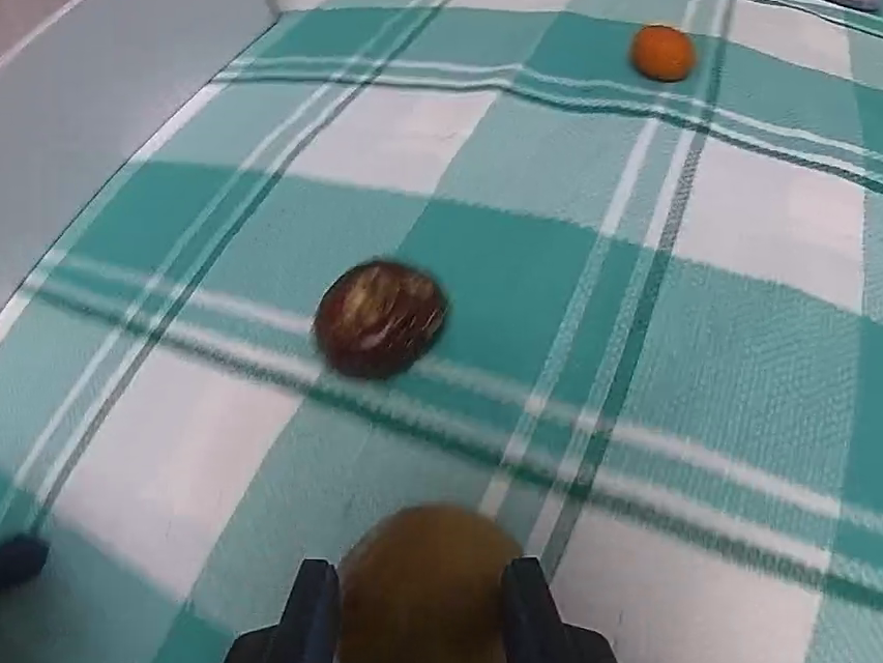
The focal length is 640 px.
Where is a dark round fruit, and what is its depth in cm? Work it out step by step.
Position in the image: (380, 317)
Endpoints: (330, 366), (423, 274)
Apparent size = √((423 − 330)² + (366 − 274)²) = 131 px
Actual size ≈ 4.1 cm
Distance from the camera = focal length × actual size ÷ apparent size = 640 × 4.1 ÷ 131 = 20.0 cm
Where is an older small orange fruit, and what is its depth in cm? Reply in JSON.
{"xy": [661, 51], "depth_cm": 25.0}
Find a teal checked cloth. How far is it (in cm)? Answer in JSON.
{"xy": [811, 420], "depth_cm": 16.8}
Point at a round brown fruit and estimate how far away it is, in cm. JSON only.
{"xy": [425, 579], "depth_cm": 12.2}
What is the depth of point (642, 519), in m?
0.166
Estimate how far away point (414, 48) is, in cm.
31.9
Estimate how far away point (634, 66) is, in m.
0.272
